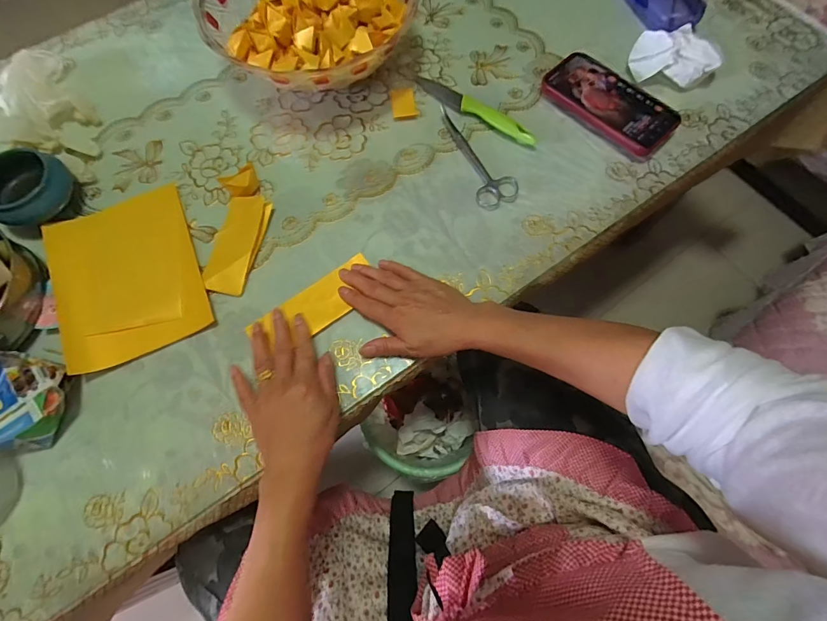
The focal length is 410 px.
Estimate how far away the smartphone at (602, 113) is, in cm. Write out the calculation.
Opposite edges: (552, 67), (666, 143)
True size parallel to the image plane: about 17.1 cm
Size in pixels = sqrt((666 - 552)^2 + (143 - 67)^2) = 137 px
Distance = focal length * true size / size in pixels = 410 * 17.1 / 137 = 51.2 cm
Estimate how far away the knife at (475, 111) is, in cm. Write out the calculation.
Opposite edges: (414, 80), (536, 141)
True size parallel to the image plane: about 17.7 cm
Size in pixels = sqrt((536 - 414)^2 + (141 - 80)^2) = 136 px
Distance = focal length * true size / size in pixels = 410 * 17.7 / 136 = 53.4 cm
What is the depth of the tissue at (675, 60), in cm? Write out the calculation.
Opposite edges: (627, 58), (722, 58)
True size parallel to the image plane: about 12.3 cm
Size in pixels = 722 - 627 = 95 px
Distance = focal length * true size / size in pixels = 410 * 12.3 / 95 = 53.1 cm
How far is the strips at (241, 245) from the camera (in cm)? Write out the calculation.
Opposite edges: (256, 195), (219, 293)
True size parallel to the image plane: about 11.8 cm
Size in pixels = sqrt((256 - 219)^2 + (293 - 195)^2) = 105 px
Distance = focal length * true size / size in pixels = 410 * 11.8 / 105 = 46.1 cm
